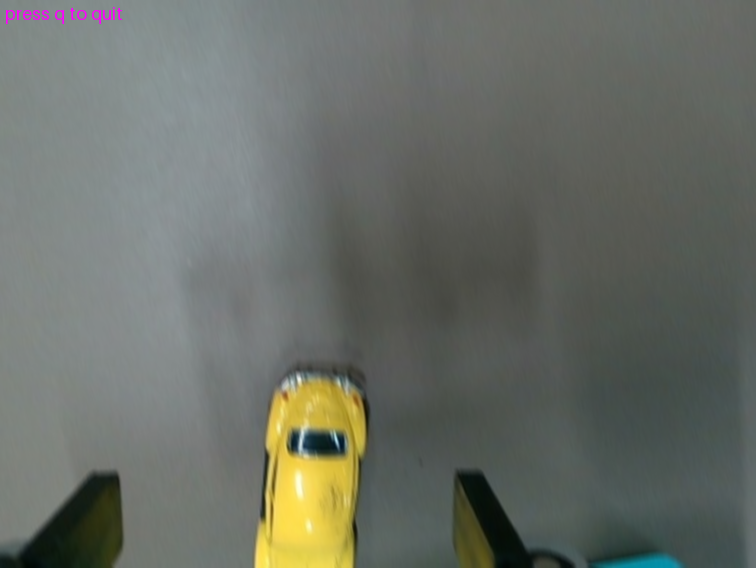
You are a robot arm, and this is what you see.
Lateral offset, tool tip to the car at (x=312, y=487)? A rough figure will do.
right by 6mm
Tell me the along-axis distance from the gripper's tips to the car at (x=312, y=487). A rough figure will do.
59mm
